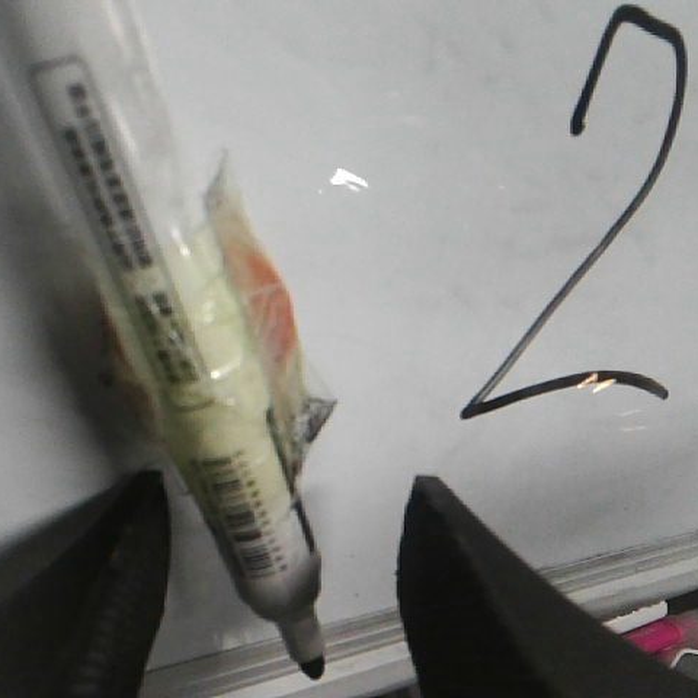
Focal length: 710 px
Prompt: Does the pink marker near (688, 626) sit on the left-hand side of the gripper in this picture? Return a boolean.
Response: False

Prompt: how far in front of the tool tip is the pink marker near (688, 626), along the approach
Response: About 24.7 centimeters.

